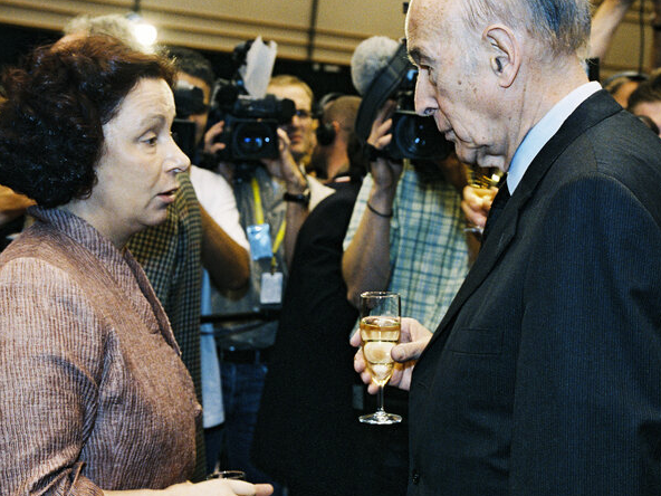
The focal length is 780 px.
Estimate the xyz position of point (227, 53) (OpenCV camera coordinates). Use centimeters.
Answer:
(-60, -113, 454)

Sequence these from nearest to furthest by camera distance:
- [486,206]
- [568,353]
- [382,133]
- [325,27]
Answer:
[568,353] < [486,206] < [382,133] < [325,27]

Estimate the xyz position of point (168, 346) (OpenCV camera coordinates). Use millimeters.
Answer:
(-306, 186, 1467)

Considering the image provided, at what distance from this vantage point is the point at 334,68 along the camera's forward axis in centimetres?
499

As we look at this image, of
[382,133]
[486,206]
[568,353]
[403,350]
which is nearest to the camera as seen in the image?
[568,353]

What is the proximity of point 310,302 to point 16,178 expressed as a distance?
1146 millimetres

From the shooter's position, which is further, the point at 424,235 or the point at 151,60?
the point at 424,235

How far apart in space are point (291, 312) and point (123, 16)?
1.02m

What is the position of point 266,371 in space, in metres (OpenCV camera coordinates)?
(-0.22, 0.43, 2.72)

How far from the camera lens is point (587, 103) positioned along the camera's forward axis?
116cm

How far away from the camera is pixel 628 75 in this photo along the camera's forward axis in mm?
3434

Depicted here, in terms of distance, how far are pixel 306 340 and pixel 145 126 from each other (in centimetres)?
106

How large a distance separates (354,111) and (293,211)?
919mm

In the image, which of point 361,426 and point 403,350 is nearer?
point 403,350

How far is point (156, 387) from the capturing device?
135cm

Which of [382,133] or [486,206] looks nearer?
[486,206]

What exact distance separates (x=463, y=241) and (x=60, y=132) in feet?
3.95

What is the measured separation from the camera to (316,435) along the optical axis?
2344mm

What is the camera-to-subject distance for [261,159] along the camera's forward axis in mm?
2639

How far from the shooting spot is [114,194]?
1.46m

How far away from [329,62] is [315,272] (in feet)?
9.10

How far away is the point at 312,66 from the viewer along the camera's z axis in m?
4.93

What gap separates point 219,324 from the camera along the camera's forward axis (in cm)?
269
